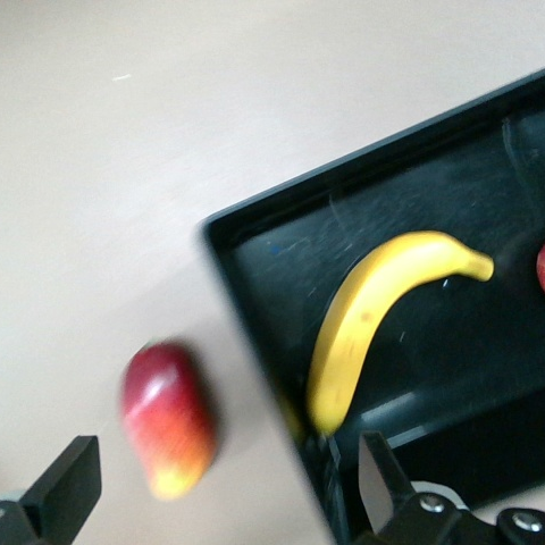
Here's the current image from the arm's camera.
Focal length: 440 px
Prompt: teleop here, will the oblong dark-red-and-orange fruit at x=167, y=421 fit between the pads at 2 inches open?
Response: no

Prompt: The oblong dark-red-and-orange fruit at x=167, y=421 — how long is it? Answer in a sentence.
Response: Lengthwise, the oblong dark-red-and-orange fruit at x=167, y=421 comes in at around 4 inches.

